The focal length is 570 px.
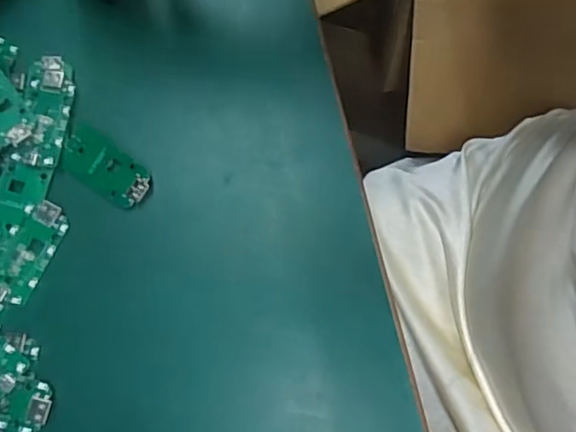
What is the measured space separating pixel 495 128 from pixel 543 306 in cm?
26.0

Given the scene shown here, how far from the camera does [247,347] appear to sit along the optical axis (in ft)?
1.08

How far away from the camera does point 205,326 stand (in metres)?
0.33

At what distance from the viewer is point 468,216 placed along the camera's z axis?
47.1cm

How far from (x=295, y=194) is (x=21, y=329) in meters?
0.18

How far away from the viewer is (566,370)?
33.5cm

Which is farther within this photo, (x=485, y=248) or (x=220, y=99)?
(x=485, y=248)

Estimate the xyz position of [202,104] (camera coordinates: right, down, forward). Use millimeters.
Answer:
(-56, -73, 375)

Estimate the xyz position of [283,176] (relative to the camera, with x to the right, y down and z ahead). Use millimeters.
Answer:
(-3, -25, 357)

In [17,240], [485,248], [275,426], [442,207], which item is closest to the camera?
[275,426]

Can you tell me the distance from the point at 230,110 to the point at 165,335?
149 millimetres

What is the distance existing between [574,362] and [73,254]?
0.996 ft

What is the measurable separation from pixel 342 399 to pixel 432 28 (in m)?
0.33

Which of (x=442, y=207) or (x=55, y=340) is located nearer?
(x=55, y=340)

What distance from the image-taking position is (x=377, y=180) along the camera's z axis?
1.710 ft

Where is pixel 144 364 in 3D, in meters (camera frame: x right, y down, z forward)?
(-0.082, 0.085, 0.326)

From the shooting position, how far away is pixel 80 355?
0.33 meters

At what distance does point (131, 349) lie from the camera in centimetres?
32.9

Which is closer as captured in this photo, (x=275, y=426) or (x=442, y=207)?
(x=275, y=426)

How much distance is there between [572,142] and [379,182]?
0.17 meters

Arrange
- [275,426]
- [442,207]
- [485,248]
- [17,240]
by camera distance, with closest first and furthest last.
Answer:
[275,426] → [17,240] → [485,248] → [442,207]

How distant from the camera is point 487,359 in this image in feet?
1.36

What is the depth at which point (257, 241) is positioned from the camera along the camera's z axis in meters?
0.35
